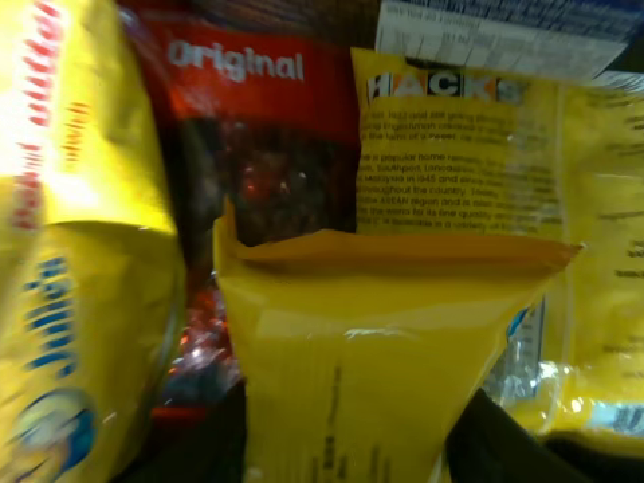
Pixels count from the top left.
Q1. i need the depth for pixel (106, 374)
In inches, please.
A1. About 3.1 inches.

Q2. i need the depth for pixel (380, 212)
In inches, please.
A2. About 3.7 inches.

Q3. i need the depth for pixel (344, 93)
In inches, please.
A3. About 3.9 inches.

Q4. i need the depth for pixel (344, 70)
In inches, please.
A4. About 3.9 inches.

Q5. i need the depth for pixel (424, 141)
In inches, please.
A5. About 3.6 inches.

